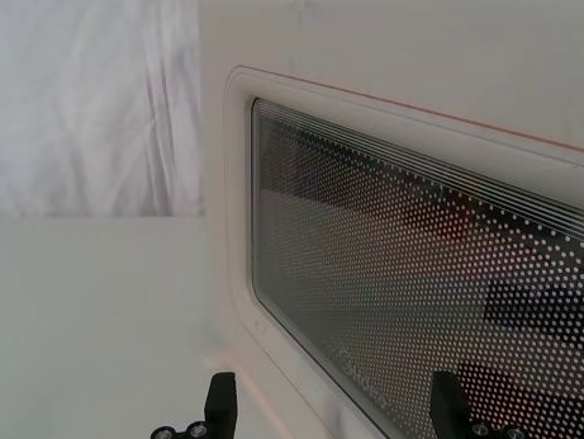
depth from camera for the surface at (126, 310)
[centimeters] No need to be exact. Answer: 45 centimeters or so.
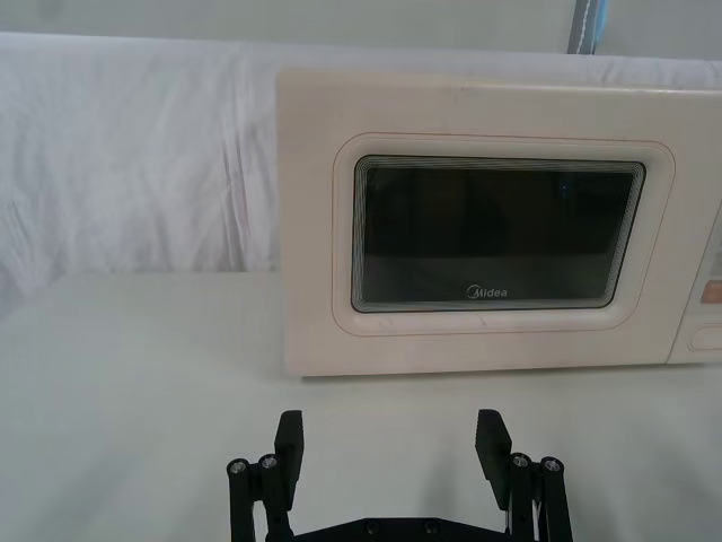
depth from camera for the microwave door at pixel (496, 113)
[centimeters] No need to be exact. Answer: 31 centimeters or so.
